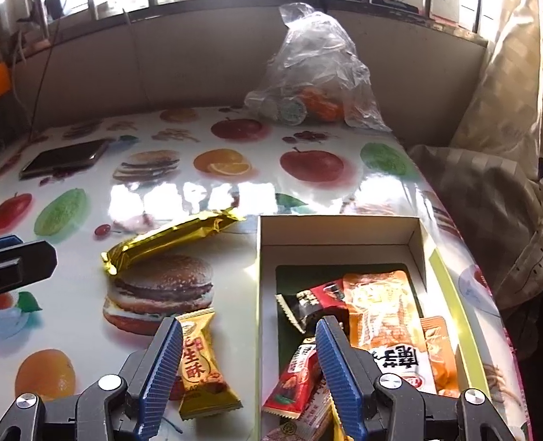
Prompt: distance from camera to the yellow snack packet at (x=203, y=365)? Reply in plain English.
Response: The depth is 166 mm.

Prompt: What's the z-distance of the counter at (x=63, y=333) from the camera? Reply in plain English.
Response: I'd say 192 mm.

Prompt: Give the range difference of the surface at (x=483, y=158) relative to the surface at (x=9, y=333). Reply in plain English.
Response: 297 mm behind.

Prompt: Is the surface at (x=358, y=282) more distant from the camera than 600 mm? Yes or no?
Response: No.

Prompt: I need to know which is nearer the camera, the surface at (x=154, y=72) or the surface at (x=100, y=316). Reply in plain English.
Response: The surface at (x=100, y=316) is closer.

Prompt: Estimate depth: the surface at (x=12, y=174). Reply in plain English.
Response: Around 396 mm.

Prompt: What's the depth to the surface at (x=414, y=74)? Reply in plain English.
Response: Estimated at 539 mm.

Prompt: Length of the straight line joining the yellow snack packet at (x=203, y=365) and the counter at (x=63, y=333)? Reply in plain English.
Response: Close to 133 mm.

